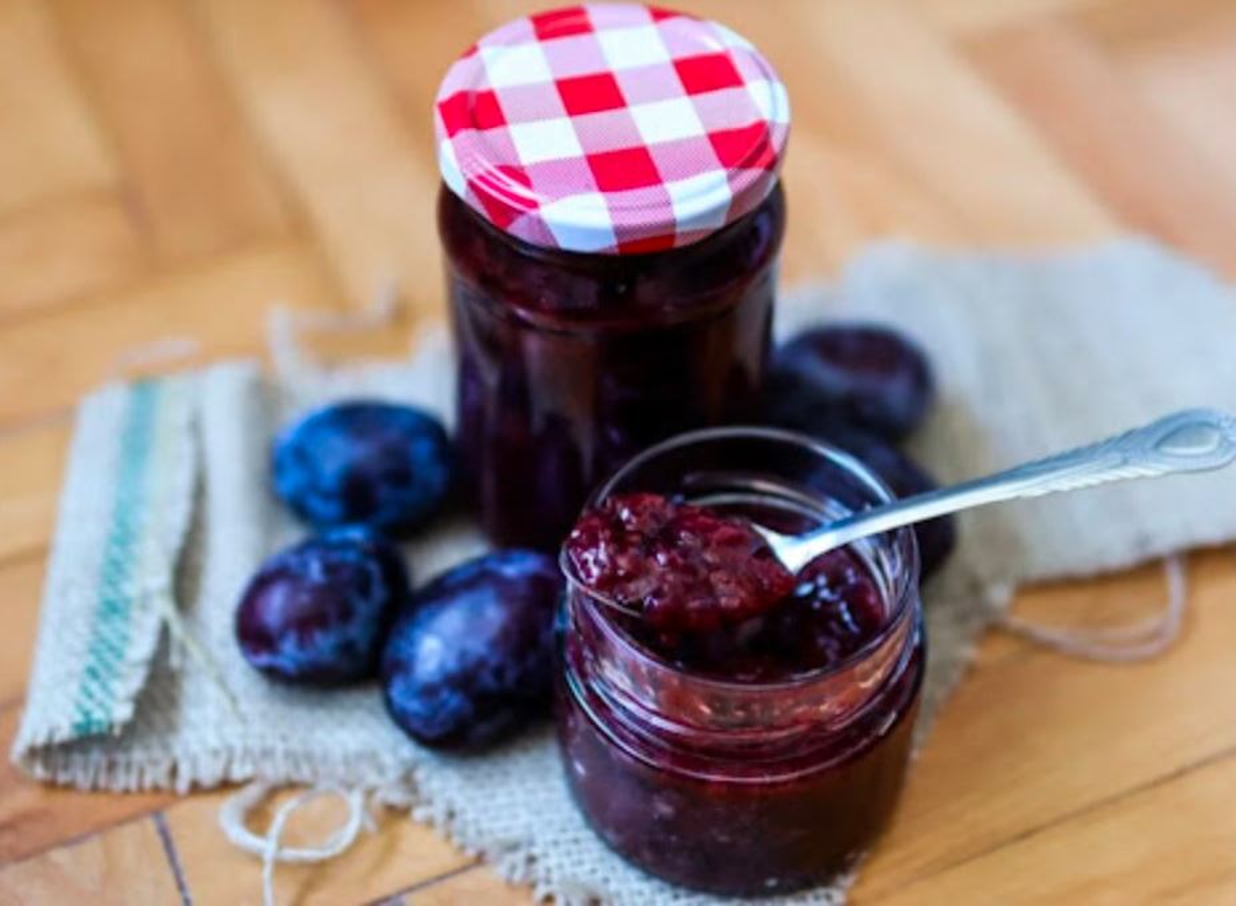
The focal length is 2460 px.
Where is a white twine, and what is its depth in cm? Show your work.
Location: (1115, 636)
Edge pixels: (1000, 628), (1184, 610)
Span in pixels = √((1184 − 1000)² + (628 − 610)²) = 185 px
Real span ≈ 3.7 cm
Depth = focal length × real span ÷ span in pixels = 2460 × 3.7 ÷ 185 = 49.2 cm
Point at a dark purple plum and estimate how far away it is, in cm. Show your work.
Location: (475, 650)
Edge pixels: (415, 738), (540, 553)
Span in pixels = √((540 − 415)² + (738 − 553)²) = 223 px
Real span ≈ 4.2 cm
Depth = focal length × real span ÷ span in pixels = 2460 × 4.2 ÷ 223 = 46.3 cm
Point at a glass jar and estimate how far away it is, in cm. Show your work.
Location: (746, 736)
Edge pixels: (710, 892), (790, 436)
Span in pixels = √((790 − 710)² + (892 − 436)²) = 463 px
Real span ≈ 8.3 cm
Depth = focal length × real span ÷ span in pixels = 2460 × 8.3 ÷ 463 = 44.1 cm
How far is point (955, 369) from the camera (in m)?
0.545
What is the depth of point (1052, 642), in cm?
49.5
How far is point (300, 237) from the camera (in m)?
0.573
